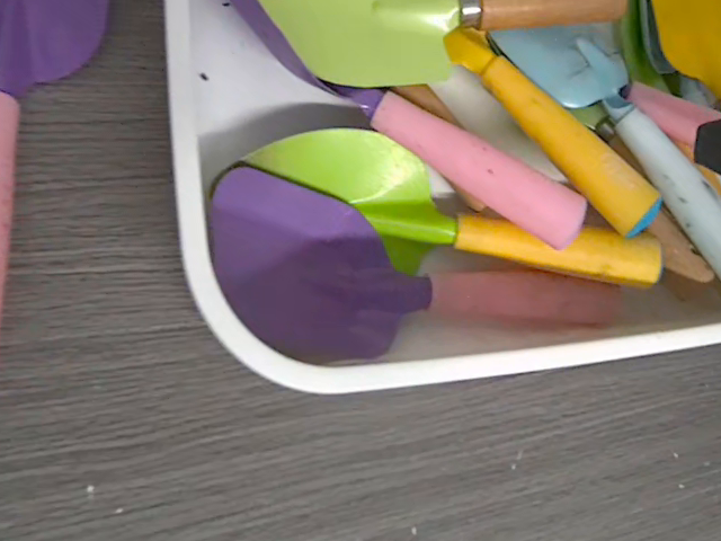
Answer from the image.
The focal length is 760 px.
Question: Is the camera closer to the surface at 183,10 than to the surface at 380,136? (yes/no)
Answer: Yes

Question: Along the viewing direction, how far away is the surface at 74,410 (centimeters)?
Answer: 29.8 cm

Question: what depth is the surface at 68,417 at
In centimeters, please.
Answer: 29.7 cm

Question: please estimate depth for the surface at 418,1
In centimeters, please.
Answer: 32.9 cm

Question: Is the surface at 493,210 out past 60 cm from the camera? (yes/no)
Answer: No

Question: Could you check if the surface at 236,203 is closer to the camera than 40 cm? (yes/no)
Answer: Yes

